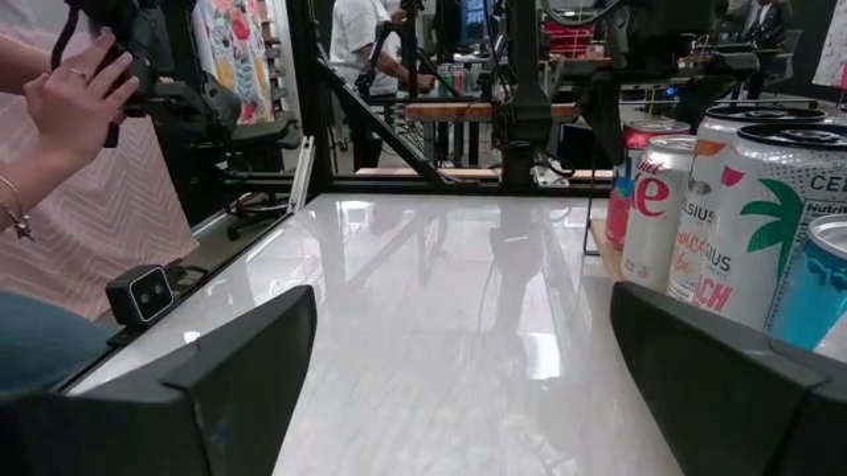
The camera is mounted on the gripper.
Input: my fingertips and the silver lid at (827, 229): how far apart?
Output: approx. 136 millimeters
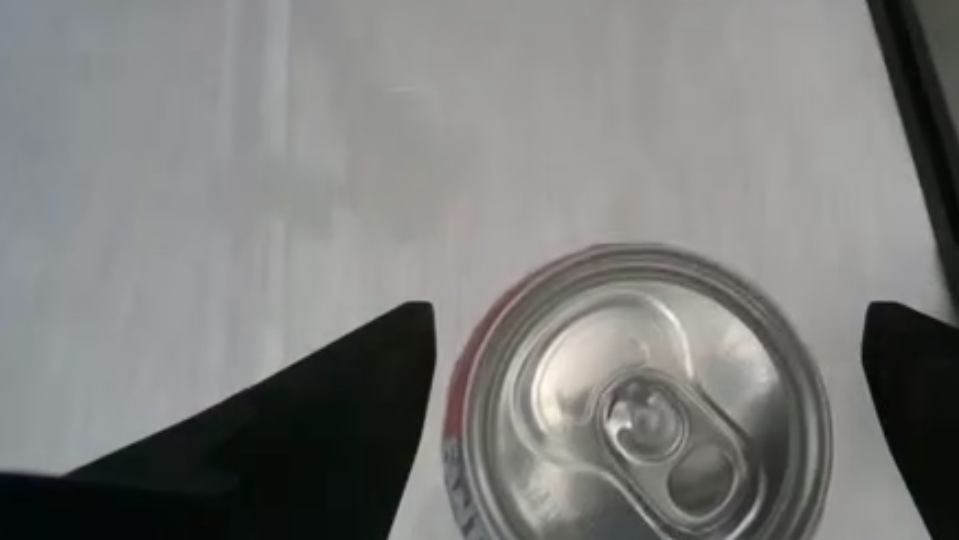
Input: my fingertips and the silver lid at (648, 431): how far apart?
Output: approx. 15 millimeters
